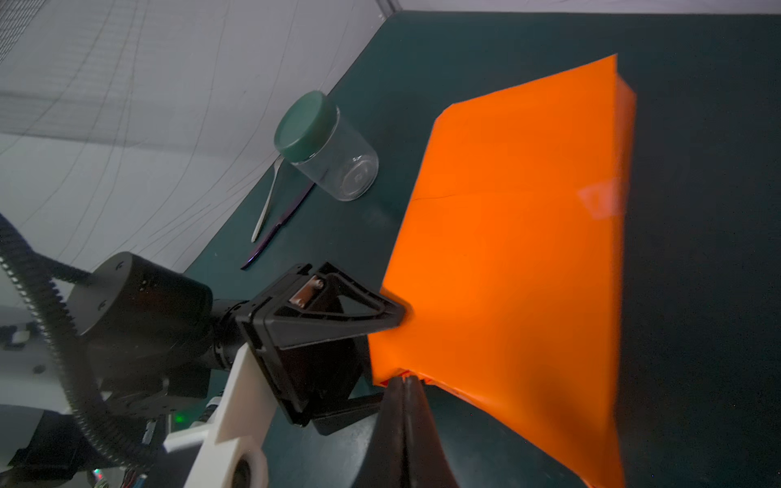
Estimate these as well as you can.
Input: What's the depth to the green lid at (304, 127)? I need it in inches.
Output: 11.7
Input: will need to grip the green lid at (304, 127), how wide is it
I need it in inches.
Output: 3.1
